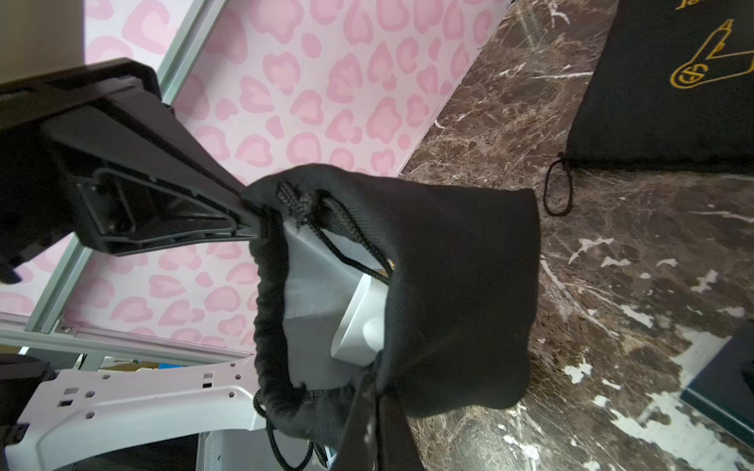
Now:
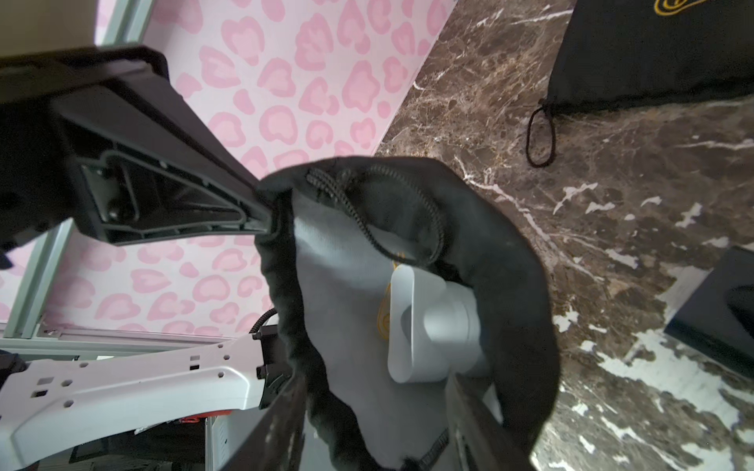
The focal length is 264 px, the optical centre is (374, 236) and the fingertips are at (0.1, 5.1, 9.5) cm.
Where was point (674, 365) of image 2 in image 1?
[690, 431]
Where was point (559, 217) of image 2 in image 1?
[574, 267]
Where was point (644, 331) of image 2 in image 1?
[659, 392]
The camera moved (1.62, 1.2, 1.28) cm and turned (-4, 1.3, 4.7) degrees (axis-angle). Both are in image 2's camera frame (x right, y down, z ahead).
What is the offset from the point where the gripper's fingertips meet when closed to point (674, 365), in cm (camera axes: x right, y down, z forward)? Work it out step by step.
Same point in image 1: (690, 431)
Lens distortion: small, but non-square pixels can throw off triangulation
Estimated depth ≈ 19.0 cm
Right of the camera ≈ 21.7 cm
Down from the camera ≈ 8.7 cm
From the fingertips = (right, down, depth) − fingertips = (21.7, 8.7, 19.0) − (0.1, 5.1, 9.5) = (21.6, 3.6, 9.5) cm
Would the fingertips close on that exact spot? no
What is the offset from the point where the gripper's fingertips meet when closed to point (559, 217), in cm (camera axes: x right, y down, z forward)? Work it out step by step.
Same point in image 1: (574, 267)
Lens distortion: small, but non-square pixels can throw off triangulation
Estimated depth ≈ 27.0 cm
Right of the camera = (x − centre x) × depth / focal length = (559 − 374) × 27.0 / 264 = 18.9 cm
Down from the camera = (y − centre y) × depth / focal length = (217 − 236) × 27.0 / 264 = -1.9 cm
From the fingertips = (right, down, depth) − fingertips = (18.9, -1.9, 27.0) − (0.1, 5.1, 9.5) = (18.8, -7.0, 17.5) cm
Would the fingertips close on that exact spot? no
